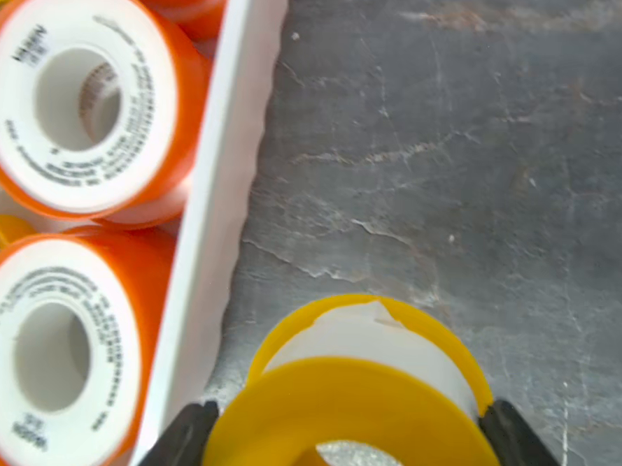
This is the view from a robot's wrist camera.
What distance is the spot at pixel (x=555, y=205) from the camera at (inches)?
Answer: 6.6 in
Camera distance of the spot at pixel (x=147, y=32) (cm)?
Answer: 14.3 cm
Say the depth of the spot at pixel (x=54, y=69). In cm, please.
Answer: 15.3 cm
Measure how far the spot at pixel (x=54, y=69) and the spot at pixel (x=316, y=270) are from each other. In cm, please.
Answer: 11.2 cm
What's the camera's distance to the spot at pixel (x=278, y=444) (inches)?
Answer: 3.3 in
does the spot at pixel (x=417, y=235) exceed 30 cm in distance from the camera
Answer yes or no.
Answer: no
